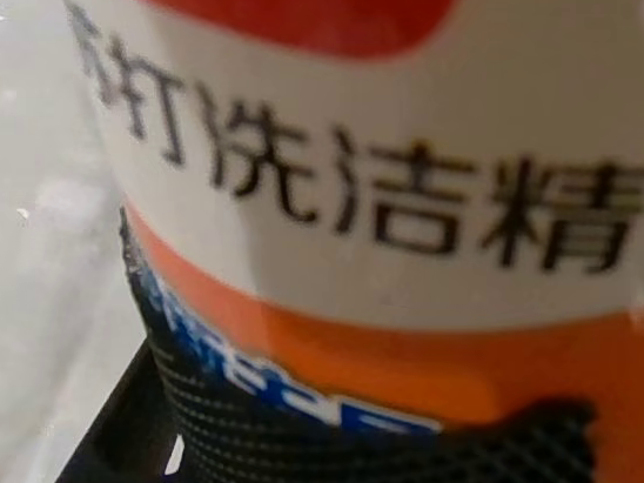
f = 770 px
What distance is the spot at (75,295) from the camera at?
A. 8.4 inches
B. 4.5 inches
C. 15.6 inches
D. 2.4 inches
C

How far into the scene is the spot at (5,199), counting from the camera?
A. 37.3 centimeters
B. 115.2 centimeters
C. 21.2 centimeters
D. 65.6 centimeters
A

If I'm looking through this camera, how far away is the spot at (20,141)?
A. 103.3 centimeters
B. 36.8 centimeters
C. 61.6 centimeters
B

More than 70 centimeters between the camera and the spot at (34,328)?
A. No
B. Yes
A

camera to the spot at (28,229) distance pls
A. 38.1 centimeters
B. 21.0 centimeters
A

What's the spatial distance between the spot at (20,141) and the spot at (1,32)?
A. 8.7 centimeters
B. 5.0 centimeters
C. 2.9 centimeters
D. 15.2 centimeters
B

